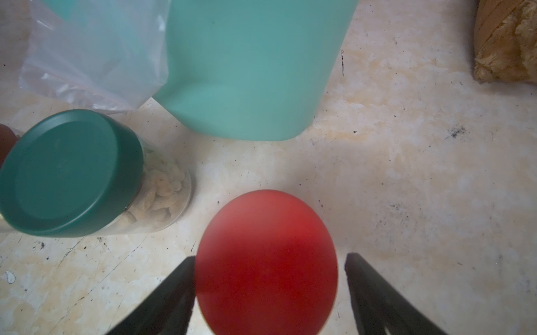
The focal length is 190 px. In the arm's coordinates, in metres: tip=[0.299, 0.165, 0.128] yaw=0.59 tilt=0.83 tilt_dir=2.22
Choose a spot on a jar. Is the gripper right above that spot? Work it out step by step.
Jar: at (86, 180)
Where the gripper would land: (271, 271)
Error right in the image ~ -0.120 m
Error up in the image ~ 0.047 m
Image right, in the arm's axes = (cos(yaw), sin(yaw)) = (cos(0.59), sin(0.59)) = (0.831, 0.556)
Image up, in the arm's axes = (-sin(yaw), cos(yaw)) = (-0.556, 0.831)
Move = error right * image right + error up * image up = -0.120 * (0.831, 0.556) + 0.047 * (-0.556, 0.831) = (-0.126, -0.028) m
Target = tip + move = (0.299, 0.165) + (-0.126, -0.028) = (0.173, 0.137) m
Distance to move = sqrt((-0.126)**2 + (-0.028)**2) = 0.129 m
Lined up (within 0.02 m)? 0.129 >= 0.02, so no
